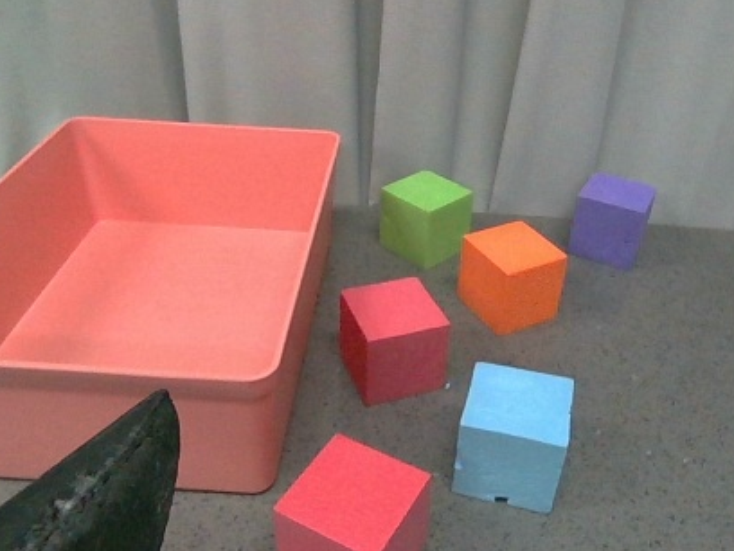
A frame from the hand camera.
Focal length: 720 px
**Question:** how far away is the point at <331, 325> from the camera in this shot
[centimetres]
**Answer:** 58.0 centimeters from the camera.

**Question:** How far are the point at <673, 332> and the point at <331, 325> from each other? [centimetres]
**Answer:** Approximately 28.2 centimeters.

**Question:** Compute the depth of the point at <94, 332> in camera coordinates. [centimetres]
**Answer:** 56.4 centimeters.

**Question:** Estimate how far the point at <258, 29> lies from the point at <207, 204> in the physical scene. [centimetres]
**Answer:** About 17.0 centimeters, straight-line.

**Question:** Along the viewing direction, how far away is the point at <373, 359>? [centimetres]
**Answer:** It's 47.4 centimeters away.

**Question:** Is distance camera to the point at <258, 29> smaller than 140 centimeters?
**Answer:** Yes.

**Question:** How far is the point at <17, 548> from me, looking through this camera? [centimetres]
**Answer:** Around 6.9 centimeters.

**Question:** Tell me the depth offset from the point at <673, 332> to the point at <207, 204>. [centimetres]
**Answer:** Approximately 11.4 centimeters.

